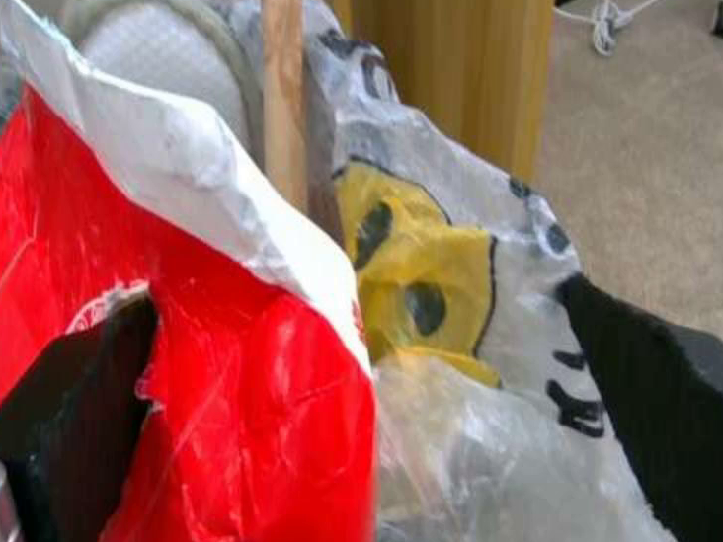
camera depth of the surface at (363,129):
14 cm
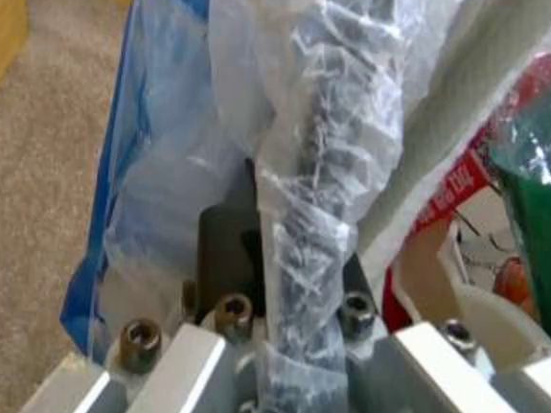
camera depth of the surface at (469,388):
8 cm
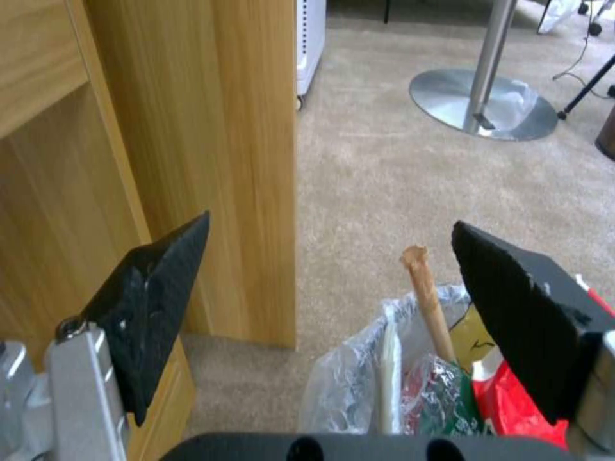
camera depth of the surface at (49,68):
21 cm
